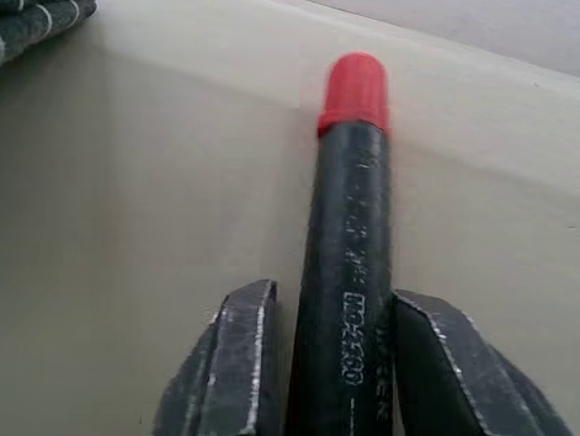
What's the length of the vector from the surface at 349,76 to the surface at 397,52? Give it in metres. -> 0.027
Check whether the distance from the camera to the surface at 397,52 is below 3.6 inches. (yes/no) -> no
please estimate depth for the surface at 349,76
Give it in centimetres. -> 12.4
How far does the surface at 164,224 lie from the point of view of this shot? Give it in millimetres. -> 108
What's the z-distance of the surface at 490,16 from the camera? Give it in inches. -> 6.2
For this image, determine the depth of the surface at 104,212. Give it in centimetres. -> 10.8
